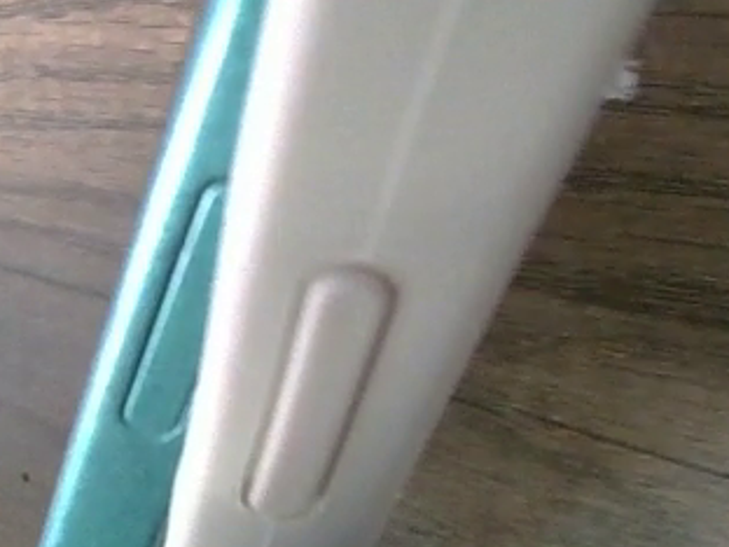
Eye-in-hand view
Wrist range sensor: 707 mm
Q: Can you tell how far the point located at (494, 106) is from the camera?
A: 4.0 cm.
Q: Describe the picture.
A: A close-up shows a pale, off-white object partly covering a shiny teal one, with a brown wood-grain surface behind them.
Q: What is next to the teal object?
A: A pale, off-white object with a raised rounded bar is next to it.
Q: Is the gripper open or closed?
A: I can't tell, because no gripper fingers can be clearly made out in the photo.
Q: Give the depth of the spot at pixel (671, 244) relative to the camera.
A: It's 11.3 cm away.
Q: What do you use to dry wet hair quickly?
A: A hair dryer
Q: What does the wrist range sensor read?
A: The wrist range sensor reads 707 mm.
Q: Looking at this photo, would you say the spot at pixel (1, 19) is nearer to the camera than the spot at pixel (596, 524)?
A: no
